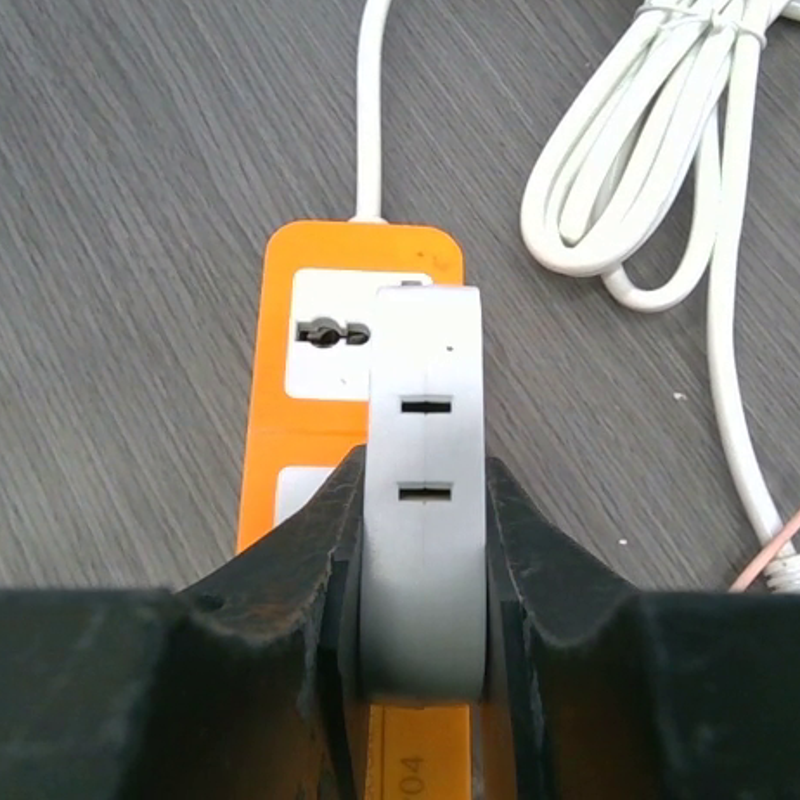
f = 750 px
### What width must the gripper clear to close on the white plug adapter at pixel column 423, row 435? Report lengths in inches.
approx. 0.6 inches

### From this vantage point, how far off is the orange power strip at pixel column 321, row 296? Report lengths in inches.
approx. 6.6 inches

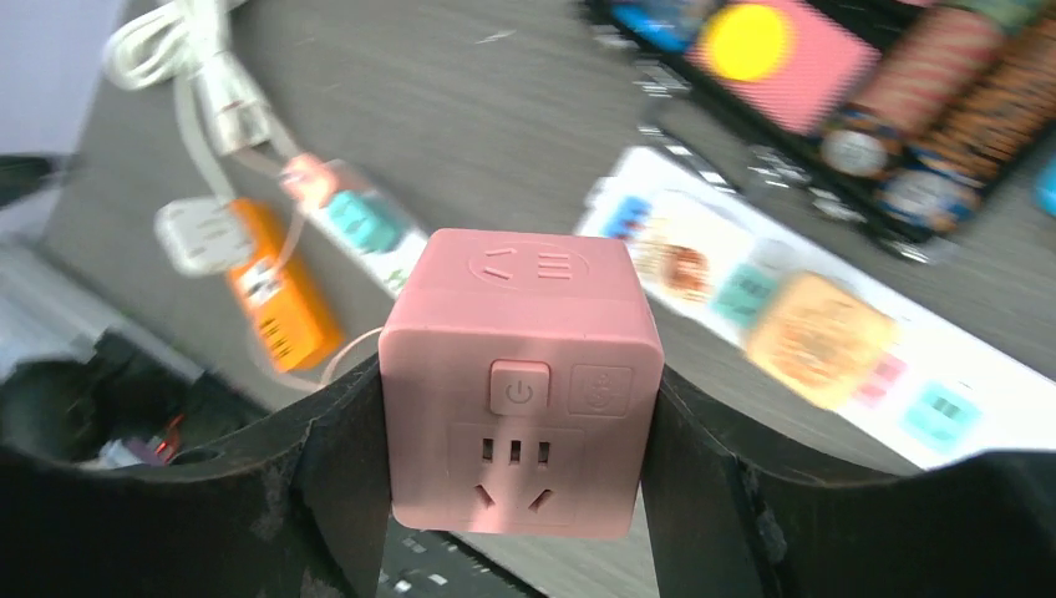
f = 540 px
### What width must the gripper clear to close on the pink cube at pixel column 521, row 374? Report lengths in inches.
approx. 2.2 inches

### From this vantage point, how far off is the pink cube at pixel column 521, row 374? Report lengths in inches.
approx. 4.3 inches

